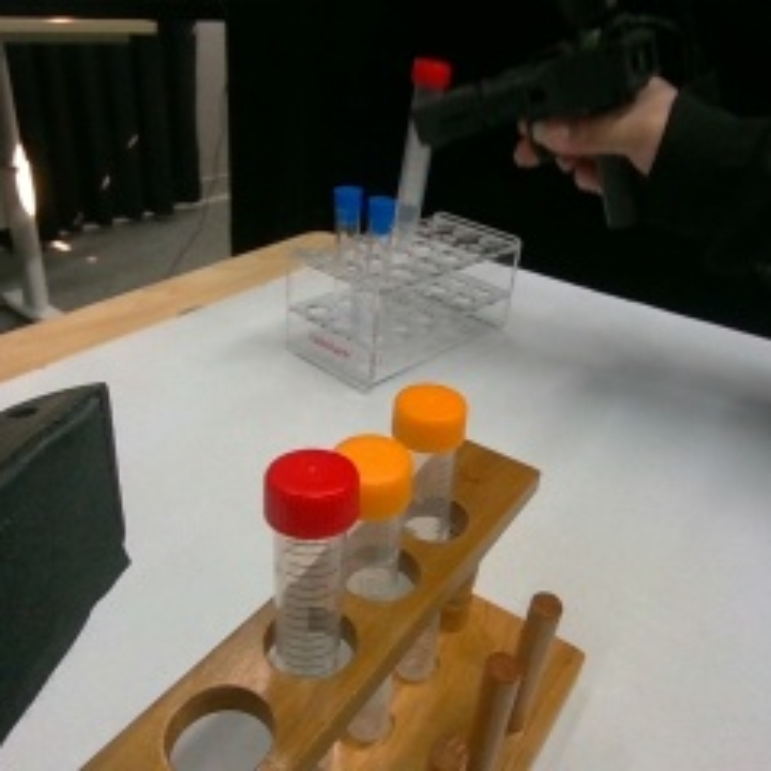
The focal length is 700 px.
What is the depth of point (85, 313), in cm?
55.2
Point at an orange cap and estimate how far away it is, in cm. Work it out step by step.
Pixel: (383, 460)
Edges: (368, 435), (394, 511)
Span in pixels = sqrt((394 - 368)^2 + (511 - 435)^2) = 80 px
Physical span: about 2.0 cm
Distance = focal length * physical span / span in pixels = 700 * 2.0 / 80 = 17.5 cm
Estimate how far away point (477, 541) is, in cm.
20.8
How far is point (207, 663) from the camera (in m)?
0.163
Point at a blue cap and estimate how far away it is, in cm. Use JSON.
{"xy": [383, 203], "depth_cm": 40.7}
